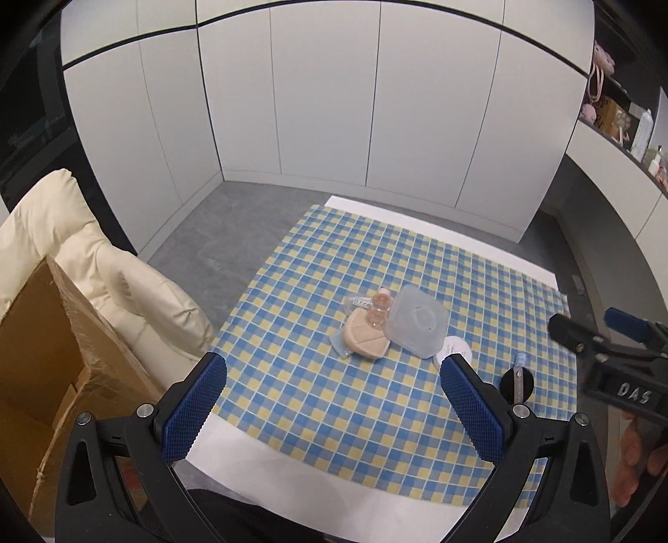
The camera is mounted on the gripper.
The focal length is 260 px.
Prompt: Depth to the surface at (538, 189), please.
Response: Maybe 87.7 centimeters.

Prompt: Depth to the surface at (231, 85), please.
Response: Maybe 92.6 centimeters.

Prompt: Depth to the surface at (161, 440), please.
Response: Maybe 5.3 centimeters.

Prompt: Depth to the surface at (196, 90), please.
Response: Maybe 90.5 centimeters.

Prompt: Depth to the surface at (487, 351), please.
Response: Maybe 32.1 centimeters.

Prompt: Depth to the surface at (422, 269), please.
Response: Maybe 41.4 centimeters.

